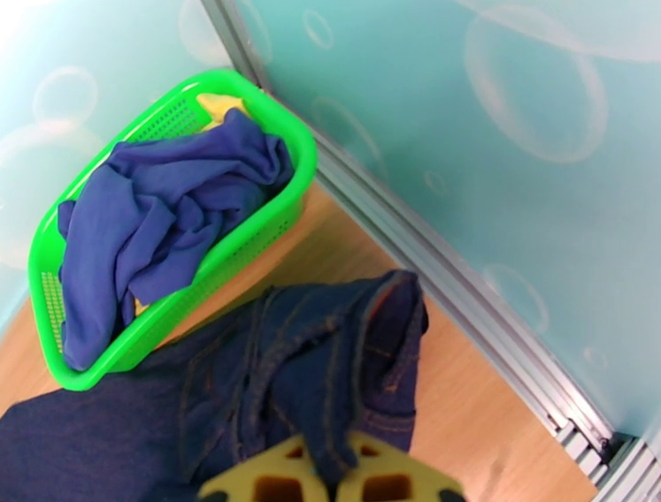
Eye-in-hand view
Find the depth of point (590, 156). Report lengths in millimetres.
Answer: 167 mm
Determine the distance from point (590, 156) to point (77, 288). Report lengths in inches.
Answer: 16.6 in
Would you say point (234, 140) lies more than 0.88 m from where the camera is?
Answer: no
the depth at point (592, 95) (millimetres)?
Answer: 139 mm
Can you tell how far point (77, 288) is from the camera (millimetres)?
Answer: 293 mm
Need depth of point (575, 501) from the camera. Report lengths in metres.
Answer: 0.230 m
